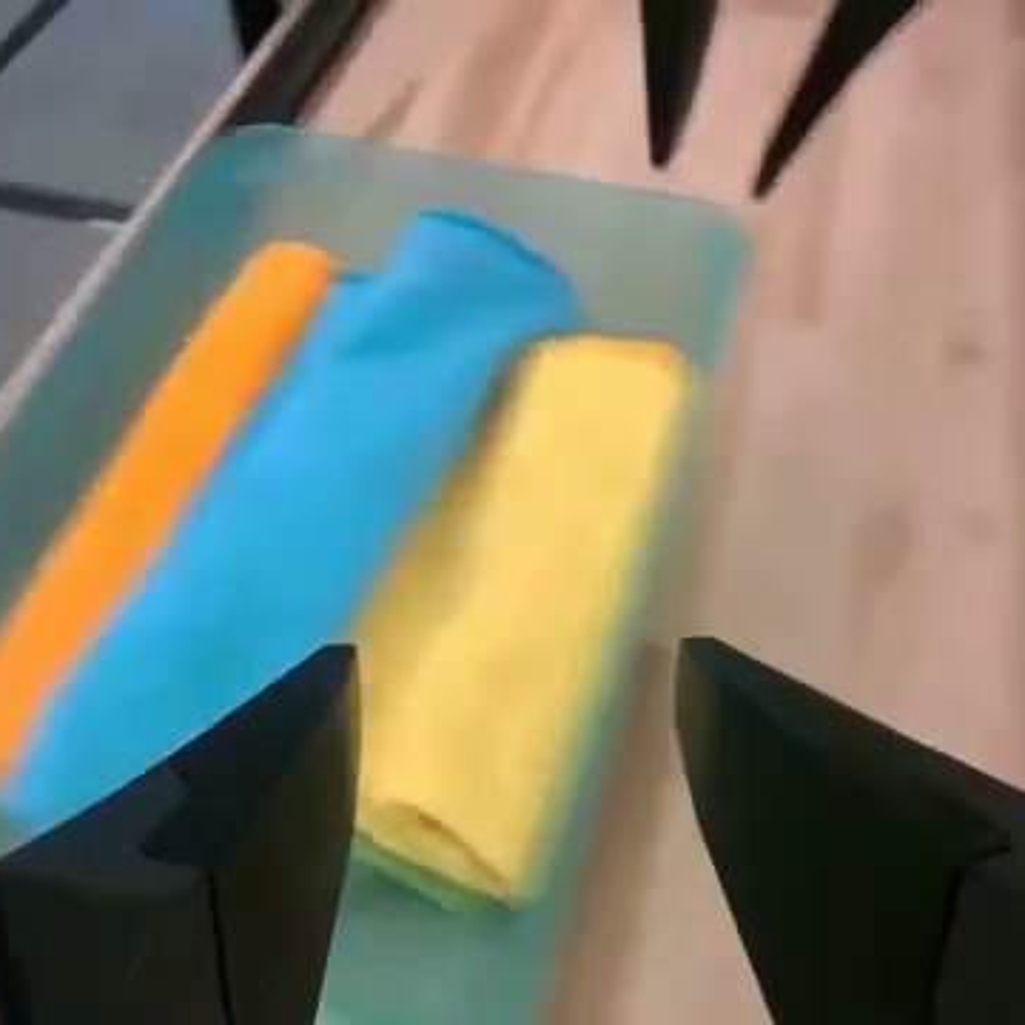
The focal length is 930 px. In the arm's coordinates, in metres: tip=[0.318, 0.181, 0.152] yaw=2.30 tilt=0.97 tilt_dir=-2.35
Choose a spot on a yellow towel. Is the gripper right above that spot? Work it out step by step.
Yellow towel: at (519, 573)
Going straight down, the gripper lands at: (518, 891)
Error right in the picture ~ 0.003 m
Error up in the picture ~ 0.065 m
Picture right, in the arm's axes = (cos(yaw), sin(yaw)) = (cos(2.30), sin(2.30)) = (-0.666, 0.746)
Picture up, in the arm's axes = (-sin(yaw), cos(yaw)) = (-0.746, -0.666)
Move = error right * picture right + error up * picture up = 0.003 * (-0.666, 0.746) + 0.065 * (-0.746, -0.666) = (-0.050, -0.041) m
Target = tip + move = (0.318, 0.181) + (-0.050, -0.041) = (0.268, 0.140) m
Length of the move = sqrt((-0.050)**2 + (-0.041)**2) = 0.065 m
Lined up (within 0.02 m)? 0.065 >= 0.02, so no
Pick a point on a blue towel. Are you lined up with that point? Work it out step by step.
Blue towel: at (320, 471)
Going straight down, the gripper lands at: (518, 891)
Error right in the picture ~ -0.044 m
Error up in the picture ~ 0.095 m
Picture right, in the arm's axes = (cos(yaw), sin(yaw)) = (cos(2.30), sin(2.30)) = (-0.666, 0.746)
Picture up, in the arm's axes = (-sin(yaw), cos(yaw)) = (-0.746, -0.666)
Move = error right * picture right + error up * picture up = -0.044 * (-0.666, 0.746) + 0.095 * (-0.746, -0.666) = (-0.042, -0.096) m
Target = tip + move = (0.318, 0.181) + (-0.042, -0.096) = (0.276, 0.085) m
Length of the move = sqrt((-0.042)**2 + (-0.096)**2) = 0.105 m
Lined up (within 0.02 m)? 0.105 >= 0.02, so no
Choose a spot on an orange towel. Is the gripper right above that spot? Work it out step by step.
Orange towel: at (138, 513)
Going straight down, the gripper lands at: (518, 891)
Error right in the picture ~ -0.107 m
Error up in the picture ~ 0.112 m
Picture right, in the arm's axes = (cos(yaw), sin(yaw)) = (cos(2.30), sin(2.30)) = (-0.666, 0.746)
Picture up, in the arm's axes = (-sin(yaw), cos(yaw)) = (-0.746, -0.666)
Move = error right * picture right + error up * picture up = -0.107 * (-0.666, 0.746) + 0.112 * (-0.746, -0.666) = (-0.012, -0.154) m
Target = tip + move = (0.318, 0.181) + (-0.012, -0.154) = (0.306, 0.027) m
Length of the move = sqrt((-0.012)**2 + (-0.154)**2) = 0.154 m
Lined up (within 0.02 m)? 0.154 >= 0.02, so no
